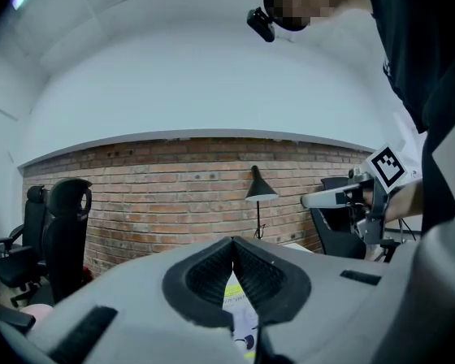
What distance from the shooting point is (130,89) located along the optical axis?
0.57 metres

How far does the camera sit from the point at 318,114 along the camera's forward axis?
0.70m

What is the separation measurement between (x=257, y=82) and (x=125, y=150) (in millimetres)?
989

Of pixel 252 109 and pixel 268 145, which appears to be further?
pixel 268 145

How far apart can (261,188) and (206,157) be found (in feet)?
1.30

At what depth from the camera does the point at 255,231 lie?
698 millimetres

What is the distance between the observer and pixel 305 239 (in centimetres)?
72.6

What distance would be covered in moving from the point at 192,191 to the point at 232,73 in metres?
0.82

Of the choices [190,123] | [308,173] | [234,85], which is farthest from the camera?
[308,173]

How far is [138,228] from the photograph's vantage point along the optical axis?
0.62 m

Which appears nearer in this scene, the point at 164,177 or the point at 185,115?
the point at 185,115

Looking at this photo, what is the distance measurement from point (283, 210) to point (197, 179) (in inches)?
22.17

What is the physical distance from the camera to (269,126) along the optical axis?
2.072 ft

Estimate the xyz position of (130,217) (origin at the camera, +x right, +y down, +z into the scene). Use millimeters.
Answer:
(-590, 223, 625)

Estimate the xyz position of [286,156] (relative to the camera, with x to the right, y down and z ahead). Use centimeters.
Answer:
(40.4, -17.5, 78.0)

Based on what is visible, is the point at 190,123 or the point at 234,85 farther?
the point at 234,85

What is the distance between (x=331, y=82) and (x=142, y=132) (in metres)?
1.71

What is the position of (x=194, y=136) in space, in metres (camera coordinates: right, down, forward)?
(-0.188, -0.260, 0.659)

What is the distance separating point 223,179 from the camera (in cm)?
71.5

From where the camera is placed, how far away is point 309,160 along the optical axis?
802 millimetres

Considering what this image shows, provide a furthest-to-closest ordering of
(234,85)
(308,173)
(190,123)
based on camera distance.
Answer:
(308,173) > (234,85) > (190,123)

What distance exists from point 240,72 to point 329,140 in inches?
31.67

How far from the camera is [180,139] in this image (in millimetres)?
714
